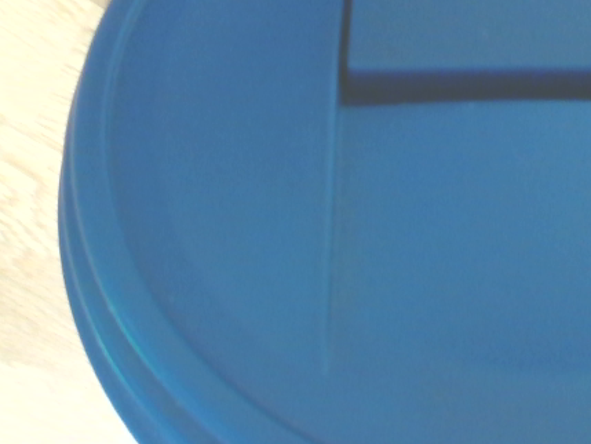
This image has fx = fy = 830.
* **the spot at [48, 273] depth estimate:** 37.4 cm
* **the spot at [36, 370]-the spot at [37, 46] closer to camera:** The spot at [37, 46]
* **the spot at [33, 368] observed depth:** 39.3 cm
* **the spot at [55, 346] distance to camera:** 39.1 cm
